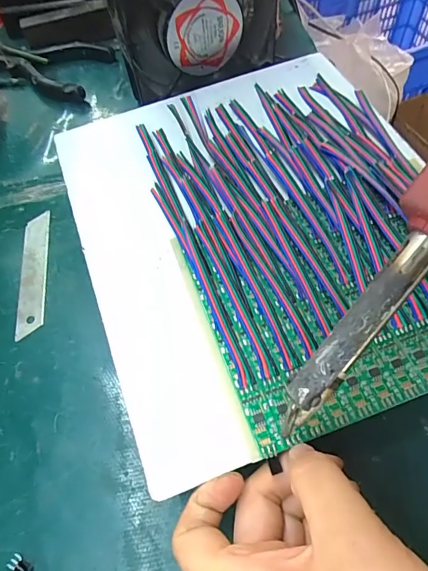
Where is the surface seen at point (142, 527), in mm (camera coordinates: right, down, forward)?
(-36, 121, 197)

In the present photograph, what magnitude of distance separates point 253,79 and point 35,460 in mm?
299

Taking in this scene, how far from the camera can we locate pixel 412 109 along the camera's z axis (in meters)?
0.973

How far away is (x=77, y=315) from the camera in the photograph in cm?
25.9

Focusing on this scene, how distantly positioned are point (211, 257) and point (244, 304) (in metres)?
0.034

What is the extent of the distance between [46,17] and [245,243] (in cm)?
33.4

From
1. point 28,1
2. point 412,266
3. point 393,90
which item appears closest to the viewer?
point 412,266

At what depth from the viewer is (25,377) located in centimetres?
24.0

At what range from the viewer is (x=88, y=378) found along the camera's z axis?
0.777ft

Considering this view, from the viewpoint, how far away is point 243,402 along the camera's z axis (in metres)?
0.189

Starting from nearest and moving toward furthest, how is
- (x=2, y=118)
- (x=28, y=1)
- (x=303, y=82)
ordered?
(x=303, y=82) → (x=2, y=118) → (x=28, y=1)

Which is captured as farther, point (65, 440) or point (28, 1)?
point (28, 1)

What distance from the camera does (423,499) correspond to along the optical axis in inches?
7.65

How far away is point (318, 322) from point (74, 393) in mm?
146

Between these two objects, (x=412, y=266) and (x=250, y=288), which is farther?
(x=250, y=288)

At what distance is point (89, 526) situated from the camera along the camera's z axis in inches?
7.81

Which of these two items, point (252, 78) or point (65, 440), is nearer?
point (65, 440)

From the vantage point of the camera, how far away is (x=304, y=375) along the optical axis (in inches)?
6.23

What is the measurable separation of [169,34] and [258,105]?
0.083 m

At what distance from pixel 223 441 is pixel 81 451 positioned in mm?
84

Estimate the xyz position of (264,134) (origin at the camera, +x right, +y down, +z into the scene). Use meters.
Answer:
(0.034, -0.102, 0.267)

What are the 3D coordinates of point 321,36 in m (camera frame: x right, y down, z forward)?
(0.176, -0.407, 0.645)

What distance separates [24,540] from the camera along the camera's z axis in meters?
0.198
